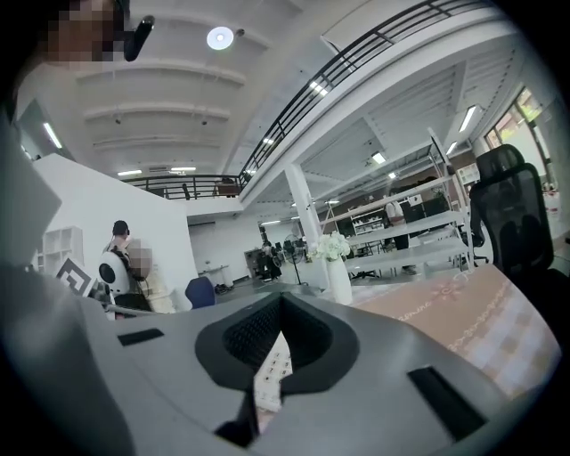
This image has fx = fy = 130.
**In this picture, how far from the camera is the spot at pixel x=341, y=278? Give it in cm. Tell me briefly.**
Seen from the camera, the spot at pixel x=341, y=278 lies at a depth of 45.4 cm.

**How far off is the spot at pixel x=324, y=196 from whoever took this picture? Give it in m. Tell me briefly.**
The depth of the spot at pixel x=324, y=196 is 2.246 m.

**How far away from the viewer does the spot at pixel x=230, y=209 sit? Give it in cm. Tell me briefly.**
Measured from the camera, the spot at pixel x=230, y=209 is 417.3 cm away.

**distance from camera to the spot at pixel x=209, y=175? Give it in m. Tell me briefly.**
Relative to the camera, the spot at pixel x=209, y=175 sits at a depth of 4.130 m.

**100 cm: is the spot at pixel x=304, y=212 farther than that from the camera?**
Yep

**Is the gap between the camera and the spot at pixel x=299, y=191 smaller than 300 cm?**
Yep

